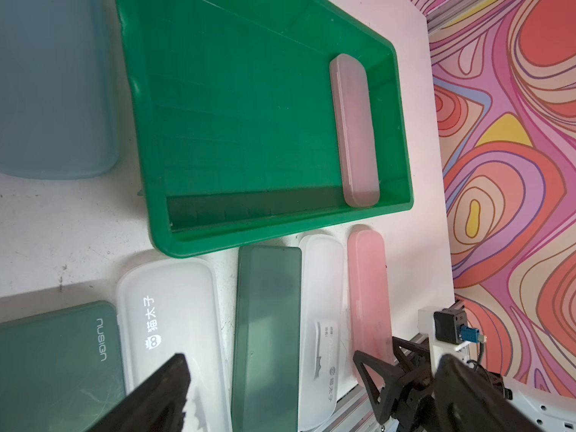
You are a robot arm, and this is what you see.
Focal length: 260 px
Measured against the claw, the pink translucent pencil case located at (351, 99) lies right.
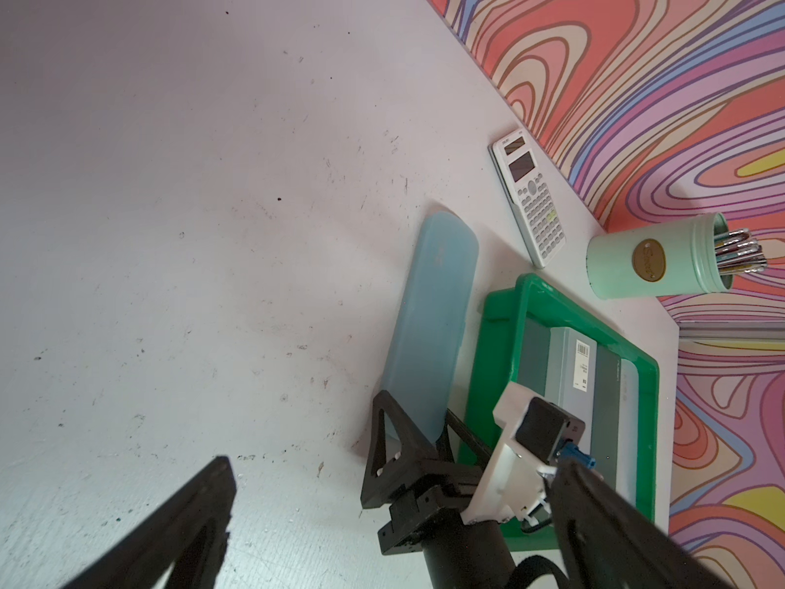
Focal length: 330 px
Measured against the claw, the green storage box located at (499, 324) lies right.
